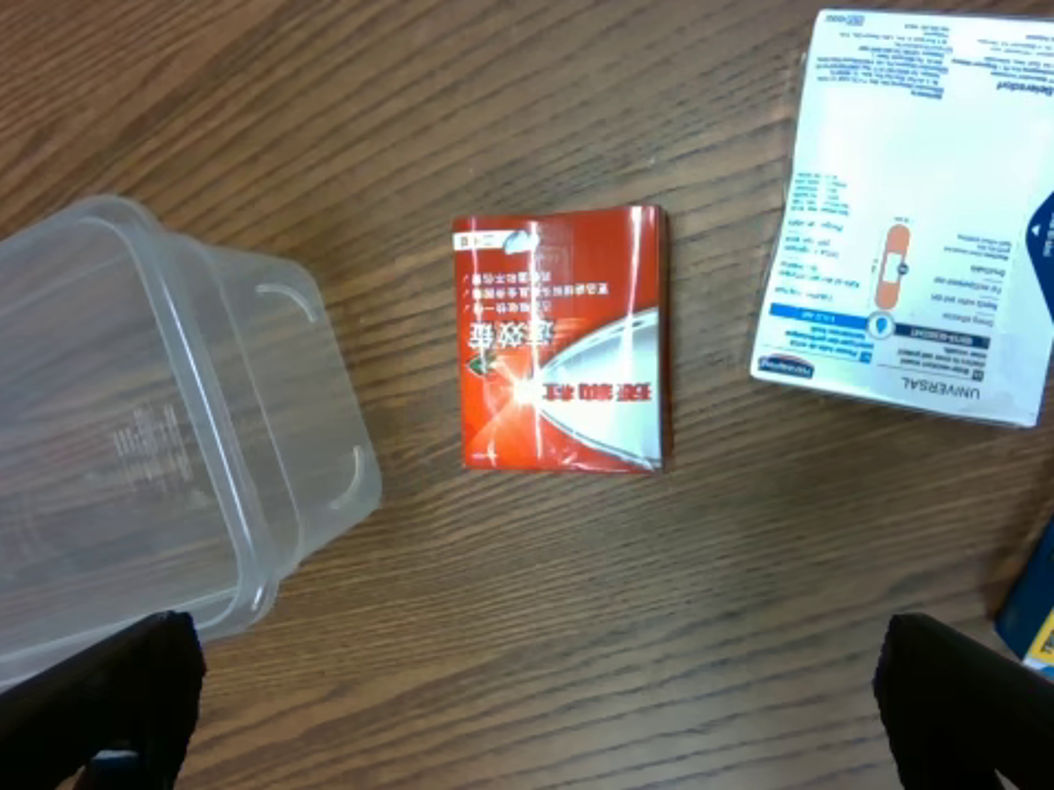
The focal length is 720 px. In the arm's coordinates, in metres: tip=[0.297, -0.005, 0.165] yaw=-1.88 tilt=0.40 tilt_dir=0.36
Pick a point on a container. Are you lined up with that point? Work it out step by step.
Container: at (104, 380)
Spot straight below the gripper: (644, 449)
Gap right in the picture ≈ -0.255 m
Gap up in the picture ≈ 0.012 m
Picture right, in the arm's axes = (cos(yaw), sin(yaw)) = (cos(-1.88), sin(-1.88)) = (-0.304, -0.953)
Picture up, in the arm's axes = (-sin(yaw), cos(yaw)) = (0.953, -0.304)
Move = gap right × picture right + gap up × picture up = -0.255 × (-0.304, -0.953) + 0.012 × (0.953, -0.304) = (0.089, 0.239) m
Goal = tip + move = (0.297, -0.005) + (0.089, 0.239) = (0.386, 0.234) m
Length of the move = √(0.089² + 0.239²) = 0.255 m
Lined up (within 0.02 m)? 0.255 ≥ 0.02, so no
